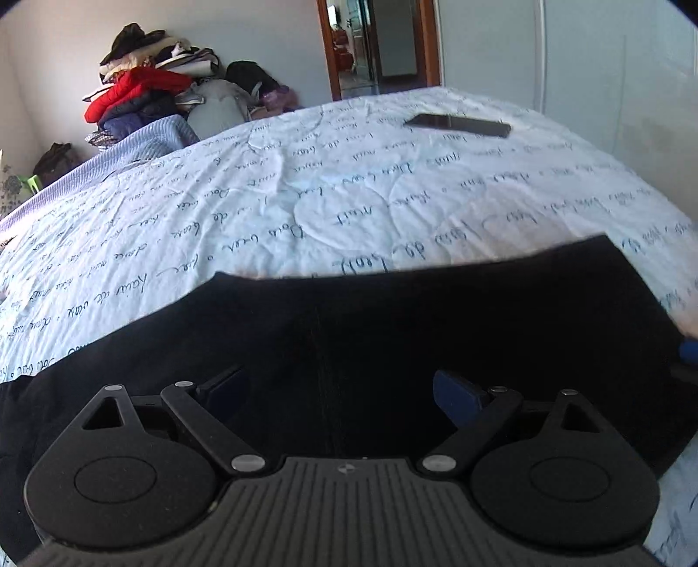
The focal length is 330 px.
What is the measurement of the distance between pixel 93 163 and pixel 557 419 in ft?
4.313

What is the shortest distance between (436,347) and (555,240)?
0.146 meters

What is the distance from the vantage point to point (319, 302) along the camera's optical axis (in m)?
0.188

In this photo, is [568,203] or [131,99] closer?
[568,203]

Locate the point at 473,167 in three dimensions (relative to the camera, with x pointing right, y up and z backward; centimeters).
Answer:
(13.5, 13.1, -30.7)

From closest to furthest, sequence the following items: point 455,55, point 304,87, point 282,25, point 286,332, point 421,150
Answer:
point 286,332 → point 421,150 → point 455,55 → point 282,25 → point 304,87

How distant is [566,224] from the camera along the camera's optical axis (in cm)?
22.5

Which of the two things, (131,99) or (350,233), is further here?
(131,99)

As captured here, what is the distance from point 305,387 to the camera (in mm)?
162

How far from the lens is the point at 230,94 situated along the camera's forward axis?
1621 mm

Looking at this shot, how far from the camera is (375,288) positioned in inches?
7.52

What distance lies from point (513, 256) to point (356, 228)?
12.6 cm

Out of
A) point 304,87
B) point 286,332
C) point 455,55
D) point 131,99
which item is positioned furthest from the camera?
point 304,87

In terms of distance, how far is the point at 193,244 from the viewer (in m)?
0.284

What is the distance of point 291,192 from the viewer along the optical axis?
32.2cm

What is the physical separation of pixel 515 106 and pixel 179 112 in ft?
5.883

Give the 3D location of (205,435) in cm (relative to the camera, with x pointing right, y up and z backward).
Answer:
(-3.4, -3.5, -6.8)

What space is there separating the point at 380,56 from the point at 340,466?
4.098 metres

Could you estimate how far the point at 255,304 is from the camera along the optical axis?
19.0cm

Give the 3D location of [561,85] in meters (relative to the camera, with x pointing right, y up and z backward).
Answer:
(0.569, 0.543, -0.581)

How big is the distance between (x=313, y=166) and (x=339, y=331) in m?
0.250

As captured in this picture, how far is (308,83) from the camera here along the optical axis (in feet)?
6.669

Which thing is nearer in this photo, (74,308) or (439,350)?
(439,350)
